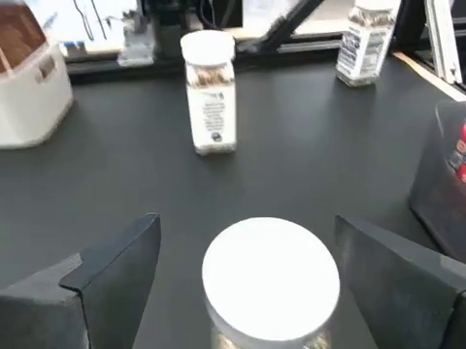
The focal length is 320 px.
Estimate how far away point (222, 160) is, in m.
0.31
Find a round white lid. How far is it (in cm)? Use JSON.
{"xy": [269, 269], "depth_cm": 10.6}
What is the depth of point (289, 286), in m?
0.10
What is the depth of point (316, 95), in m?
0.40
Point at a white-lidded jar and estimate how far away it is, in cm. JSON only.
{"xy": [209, 45], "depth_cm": 26.7}
